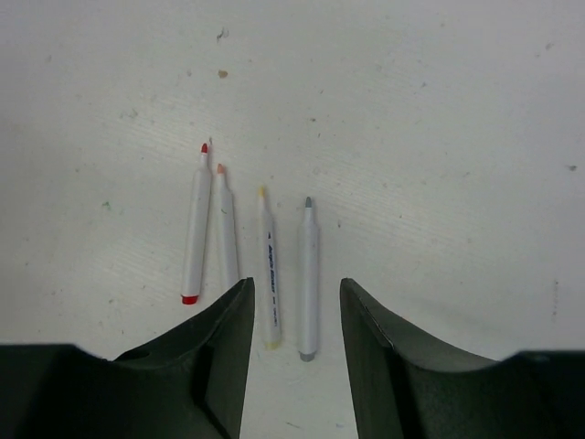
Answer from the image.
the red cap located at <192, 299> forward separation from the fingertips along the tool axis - 4 centimeters
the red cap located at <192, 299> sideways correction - 7 centimeters to the left
